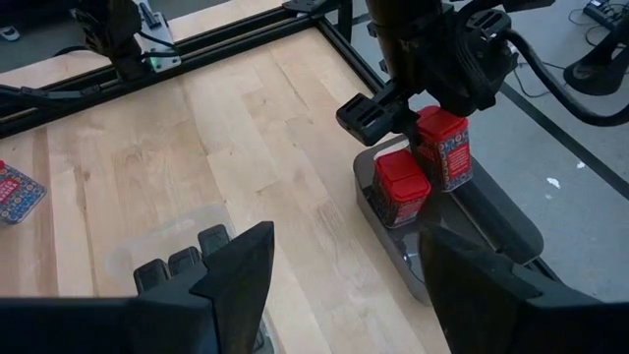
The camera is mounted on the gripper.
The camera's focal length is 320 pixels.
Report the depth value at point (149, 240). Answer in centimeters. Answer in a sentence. The estimated depth of point (149, 240) from the camera is 43.6cm.
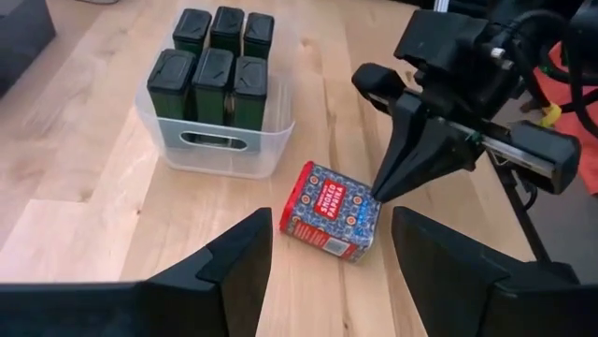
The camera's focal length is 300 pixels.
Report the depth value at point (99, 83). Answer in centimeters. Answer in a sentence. The estimated depth of point (99, 83) from the camera is 35.3cm.
